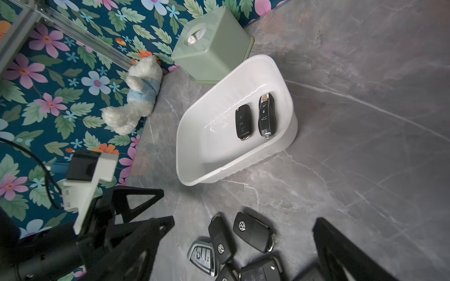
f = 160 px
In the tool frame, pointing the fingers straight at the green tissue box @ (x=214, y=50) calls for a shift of 3.8 cm left and 9.1 cm up.
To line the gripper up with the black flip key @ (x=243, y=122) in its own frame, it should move 2.0 cm right and 2.3 cm down.
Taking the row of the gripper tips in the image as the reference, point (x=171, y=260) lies below it.
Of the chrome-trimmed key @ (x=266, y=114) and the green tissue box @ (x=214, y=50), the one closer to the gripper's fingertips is the chrome-trimmed key.
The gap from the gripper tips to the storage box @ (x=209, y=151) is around 26.9 cm.
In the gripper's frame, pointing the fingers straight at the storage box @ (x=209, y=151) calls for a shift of 5.2 cm left and 9.9 cm down.
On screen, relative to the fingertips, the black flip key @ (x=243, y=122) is higher.
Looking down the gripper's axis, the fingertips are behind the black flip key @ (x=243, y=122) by 22.0 cm.
